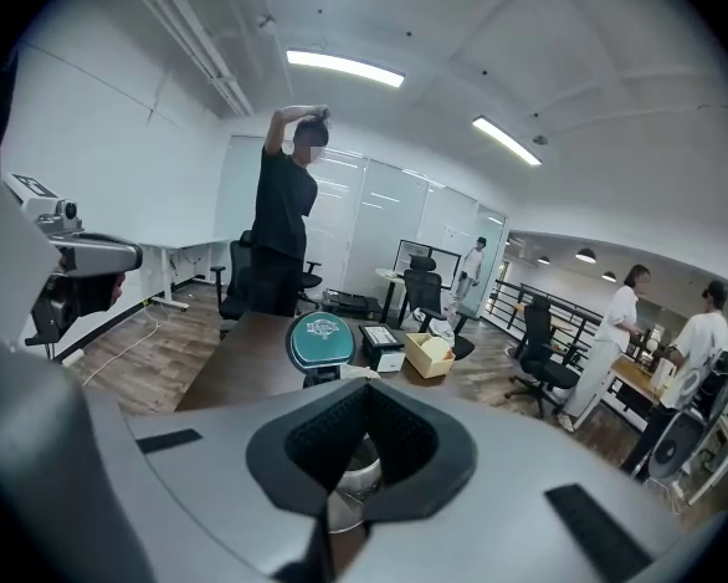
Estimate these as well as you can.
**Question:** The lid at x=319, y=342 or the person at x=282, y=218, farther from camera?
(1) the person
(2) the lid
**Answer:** (1)

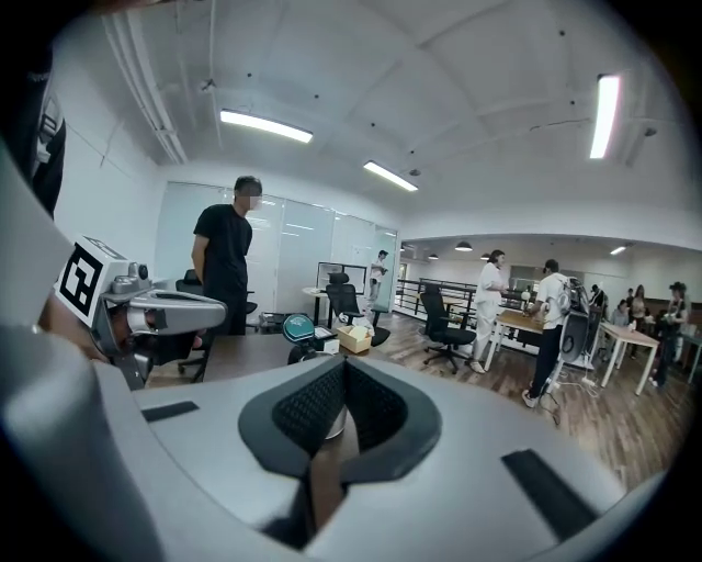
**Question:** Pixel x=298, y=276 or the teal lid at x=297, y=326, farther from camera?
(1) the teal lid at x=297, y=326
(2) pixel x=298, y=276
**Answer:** (2)

